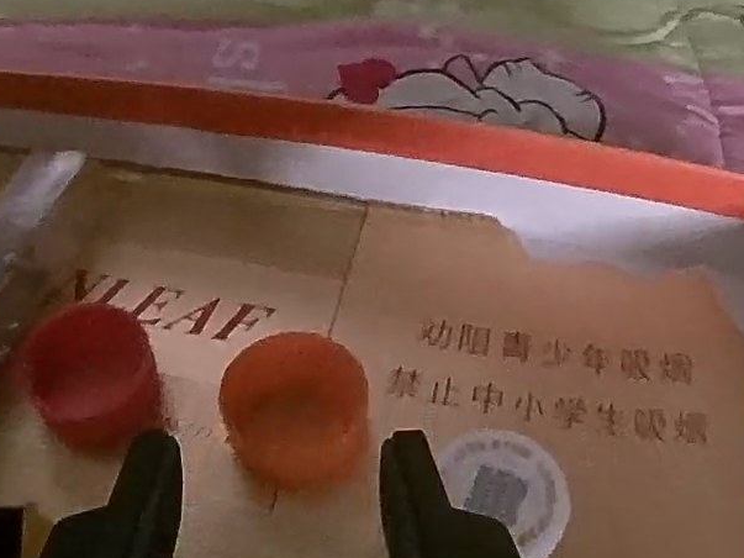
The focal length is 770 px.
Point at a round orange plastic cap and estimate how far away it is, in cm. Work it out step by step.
Pixel: (296, 391)
Endpoints: (293, 332), (293, 488)
Size in pixels = 488 − 332 = 156 px
True size ≈ 3.2 cm
Depth = focal length × true size / size in pixels = 770 × 3.2 / 156 = 15.8 cm
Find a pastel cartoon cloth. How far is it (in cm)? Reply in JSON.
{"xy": [715, 1], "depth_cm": 24.4}
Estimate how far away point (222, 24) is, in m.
0.253
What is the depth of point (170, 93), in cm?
18.7
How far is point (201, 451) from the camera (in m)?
0.158
